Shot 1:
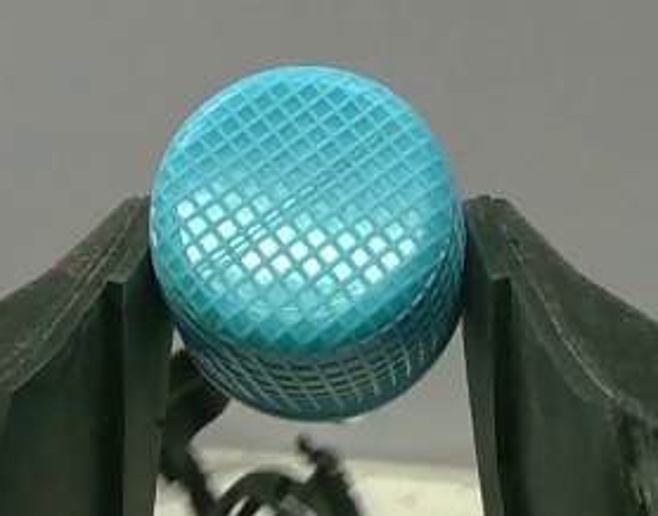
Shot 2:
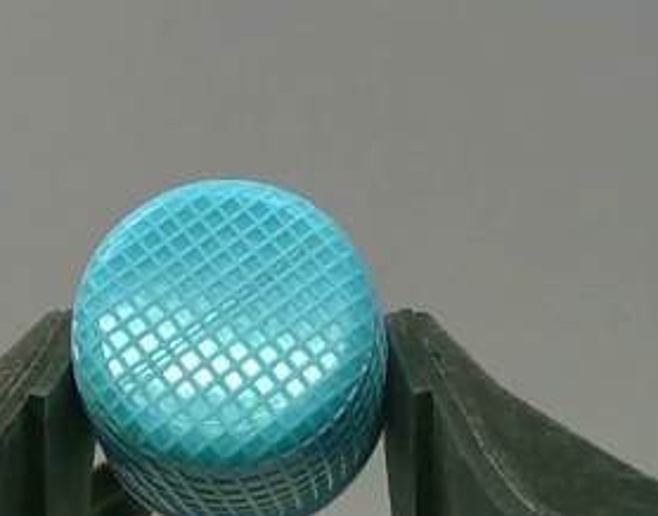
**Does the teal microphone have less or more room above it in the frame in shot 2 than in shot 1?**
more

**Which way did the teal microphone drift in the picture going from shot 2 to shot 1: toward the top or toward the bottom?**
toward the top

